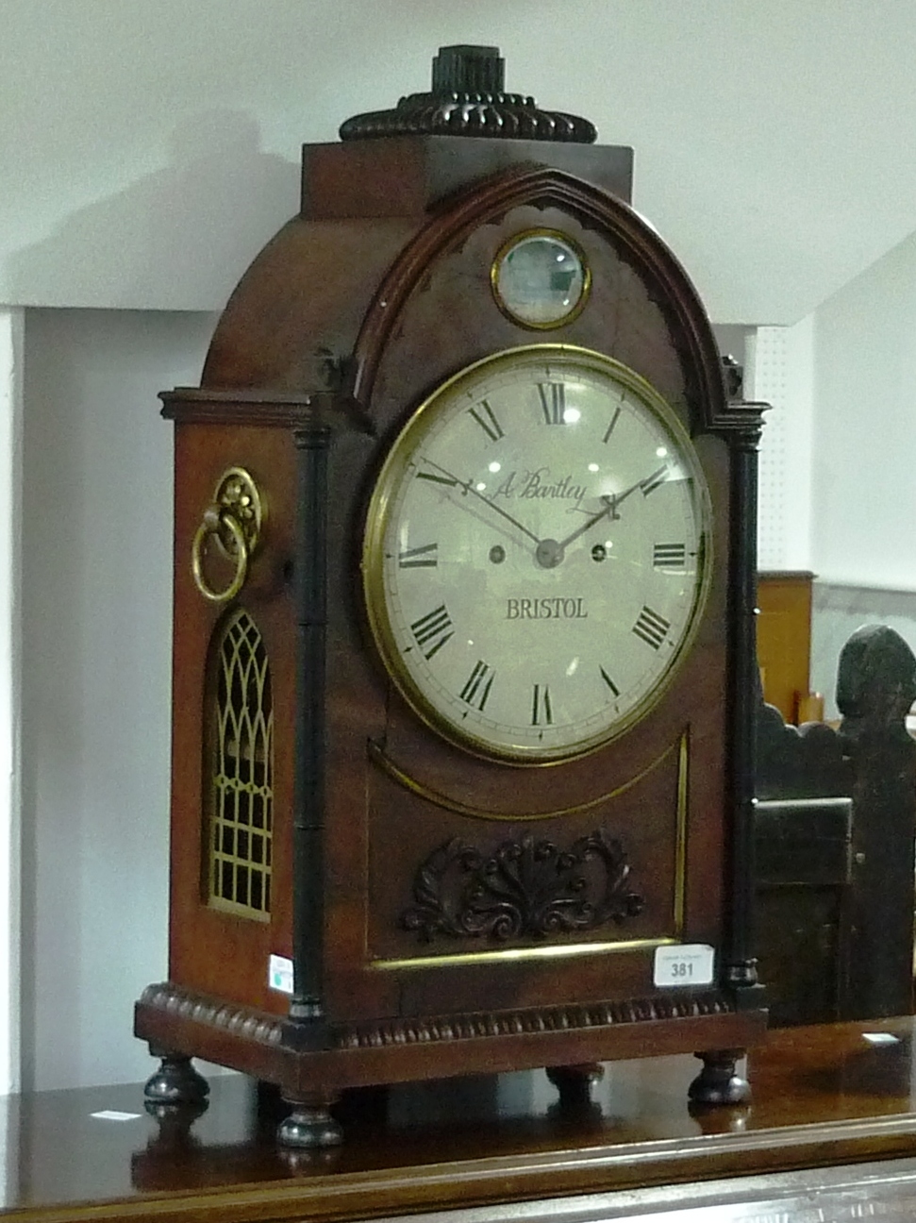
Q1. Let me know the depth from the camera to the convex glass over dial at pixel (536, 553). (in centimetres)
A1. The depth is 169.0 centimetres.

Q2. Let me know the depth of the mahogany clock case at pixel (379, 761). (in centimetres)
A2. The depth is 167.2 centimetres.

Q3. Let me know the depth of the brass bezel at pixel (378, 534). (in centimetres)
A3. The depth is 164.9 centimetres.

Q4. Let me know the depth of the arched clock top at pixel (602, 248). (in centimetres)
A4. The depth is 170.1 centimetres.

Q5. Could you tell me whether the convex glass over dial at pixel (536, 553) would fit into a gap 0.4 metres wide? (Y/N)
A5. Y

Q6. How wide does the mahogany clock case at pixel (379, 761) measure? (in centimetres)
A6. Maybe 27.9 centimetres.

